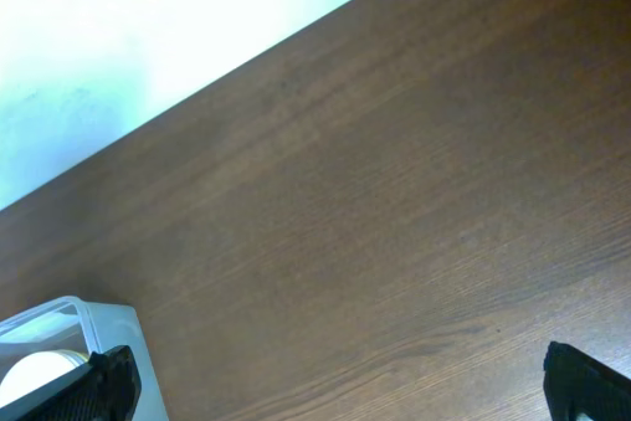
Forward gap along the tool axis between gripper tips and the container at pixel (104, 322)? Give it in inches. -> About 10.6 in.
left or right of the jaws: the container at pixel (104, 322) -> From what I can see, left.
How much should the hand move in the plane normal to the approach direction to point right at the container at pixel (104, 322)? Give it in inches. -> It's 9.5 in left and 8.0 in down.
